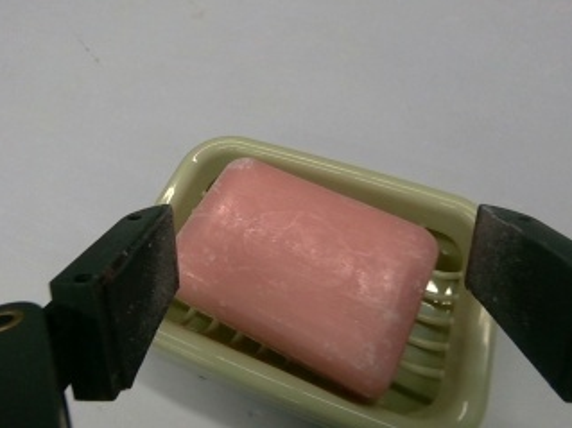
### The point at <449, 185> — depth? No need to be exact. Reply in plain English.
The camera is 7 inches from the point at <449, 185>.

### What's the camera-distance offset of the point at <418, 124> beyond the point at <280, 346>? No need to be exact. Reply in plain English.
About 3 inches further away.

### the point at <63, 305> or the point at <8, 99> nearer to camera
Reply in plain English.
The closer one is the point at <63, 305>.

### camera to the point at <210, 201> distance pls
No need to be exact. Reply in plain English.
The depth is 5 inches.

